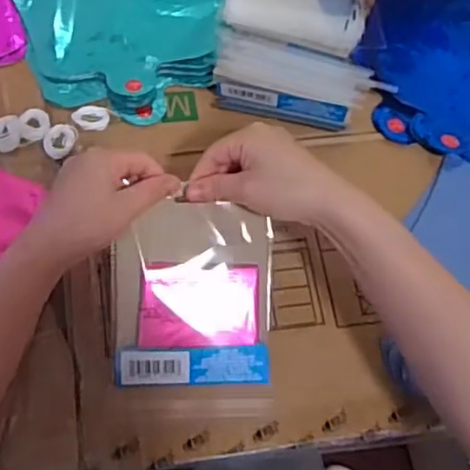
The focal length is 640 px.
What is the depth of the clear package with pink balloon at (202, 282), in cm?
48.1
